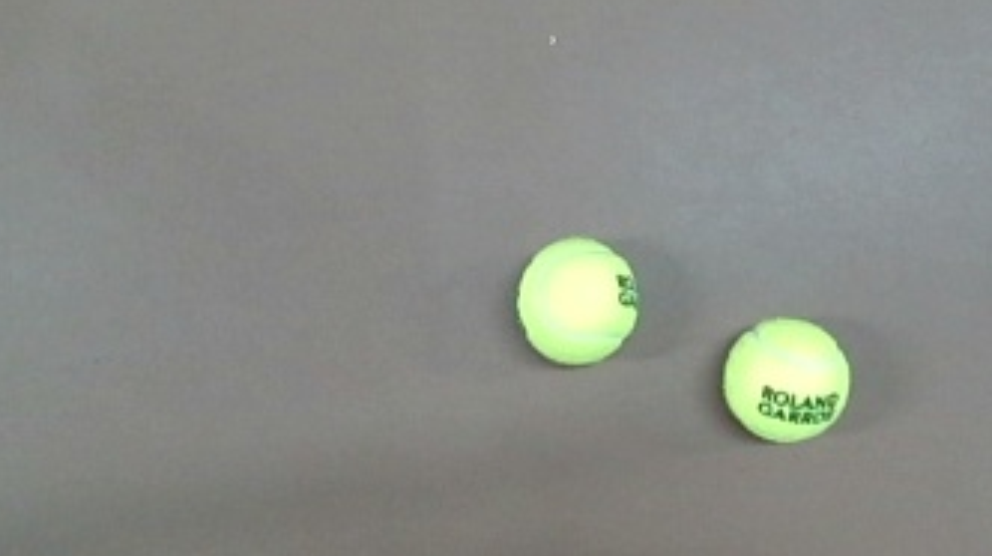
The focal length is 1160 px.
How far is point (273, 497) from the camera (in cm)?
67.2
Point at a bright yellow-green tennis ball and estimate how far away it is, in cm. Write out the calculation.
Location: (575, 285)
Edges: (533, 345), (619, 258)
Size in the image = √((619 - 533)² + (345 - 258)²) = 122 px
Physical size ≈ 6.6 cm
Depth = focal length · physical size / size in the image = 1160 · 6.6 / 122 = 62.8 cm
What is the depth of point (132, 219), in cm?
67.4
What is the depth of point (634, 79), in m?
0.669
